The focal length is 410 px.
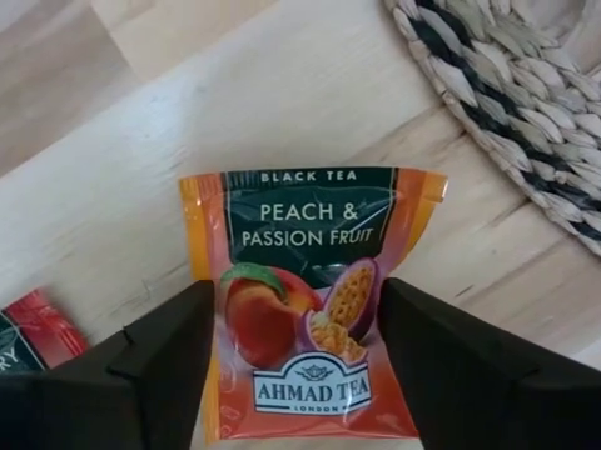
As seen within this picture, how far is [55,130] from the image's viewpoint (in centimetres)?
9.7

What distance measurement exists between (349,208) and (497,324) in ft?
0.209

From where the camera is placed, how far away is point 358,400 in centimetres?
10.3

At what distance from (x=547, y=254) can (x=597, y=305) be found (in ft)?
0.078

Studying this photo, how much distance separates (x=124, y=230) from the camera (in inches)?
4.07

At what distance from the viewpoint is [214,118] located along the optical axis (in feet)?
0.340

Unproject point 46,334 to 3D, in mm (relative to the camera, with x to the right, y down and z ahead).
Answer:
(-67, 29, 101)

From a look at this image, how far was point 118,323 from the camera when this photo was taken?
0.348 feet

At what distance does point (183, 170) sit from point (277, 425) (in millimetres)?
70

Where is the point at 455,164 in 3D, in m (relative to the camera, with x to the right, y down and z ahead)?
(0.042, -0.017, 0.116)

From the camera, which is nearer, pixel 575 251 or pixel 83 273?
pixel 83 273

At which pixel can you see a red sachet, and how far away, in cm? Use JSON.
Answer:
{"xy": [18, 338], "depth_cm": 10.0}

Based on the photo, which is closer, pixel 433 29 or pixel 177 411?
pixel 177 411

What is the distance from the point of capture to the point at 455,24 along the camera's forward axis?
107mm

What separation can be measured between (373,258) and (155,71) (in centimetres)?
7.1

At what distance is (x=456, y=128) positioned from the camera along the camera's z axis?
0.114m

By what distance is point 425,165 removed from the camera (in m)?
0.115

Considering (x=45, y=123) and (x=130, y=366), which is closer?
(x=130, y=366)

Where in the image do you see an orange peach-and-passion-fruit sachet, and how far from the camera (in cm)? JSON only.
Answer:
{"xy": [317, 300], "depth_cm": 9.9}
